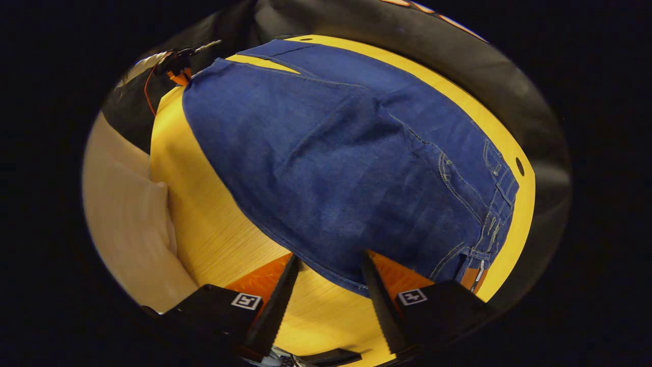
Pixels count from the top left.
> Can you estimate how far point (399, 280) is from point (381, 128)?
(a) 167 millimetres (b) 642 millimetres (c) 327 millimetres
a
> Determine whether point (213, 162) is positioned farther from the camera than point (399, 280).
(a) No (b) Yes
b
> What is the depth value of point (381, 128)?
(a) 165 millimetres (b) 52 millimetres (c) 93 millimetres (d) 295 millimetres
a
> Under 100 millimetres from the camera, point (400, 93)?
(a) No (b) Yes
a
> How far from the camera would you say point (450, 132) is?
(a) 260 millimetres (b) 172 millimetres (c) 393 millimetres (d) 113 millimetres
b
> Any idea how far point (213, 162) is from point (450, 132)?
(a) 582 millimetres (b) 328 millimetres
b
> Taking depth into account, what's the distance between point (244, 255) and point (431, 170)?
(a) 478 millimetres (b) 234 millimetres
b
